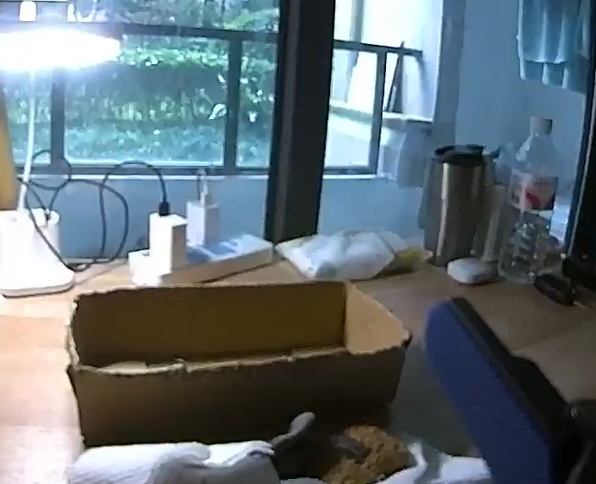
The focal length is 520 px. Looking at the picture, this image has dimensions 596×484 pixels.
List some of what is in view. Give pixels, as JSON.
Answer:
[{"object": "open cardboard box", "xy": [234, 354]}]

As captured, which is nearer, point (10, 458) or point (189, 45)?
point (10, 458)

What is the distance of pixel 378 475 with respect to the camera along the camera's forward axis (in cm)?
32.0

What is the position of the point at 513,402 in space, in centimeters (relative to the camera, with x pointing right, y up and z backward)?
(4.1, -3.1, -8.8)

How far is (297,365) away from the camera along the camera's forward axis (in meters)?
0.37

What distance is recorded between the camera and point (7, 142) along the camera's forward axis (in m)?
0.55

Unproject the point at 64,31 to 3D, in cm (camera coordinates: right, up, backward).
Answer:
(-21.3, 19.1, -41.5)

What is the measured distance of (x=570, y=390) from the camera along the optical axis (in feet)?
1.47

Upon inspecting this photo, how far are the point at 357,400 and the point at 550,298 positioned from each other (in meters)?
0.38

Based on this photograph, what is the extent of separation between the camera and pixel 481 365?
0.10m

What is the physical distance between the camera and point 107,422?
13.32 inches

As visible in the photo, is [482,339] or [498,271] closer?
[482,339]

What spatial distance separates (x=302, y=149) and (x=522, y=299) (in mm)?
406

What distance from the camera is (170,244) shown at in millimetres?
592

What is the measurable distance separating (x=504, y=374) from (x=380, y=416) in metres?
0.35

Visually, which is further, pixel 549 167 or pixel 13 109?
pixel 549 167

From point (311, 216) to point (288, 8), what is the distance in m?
0.34

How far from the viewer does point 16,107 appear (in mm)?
545
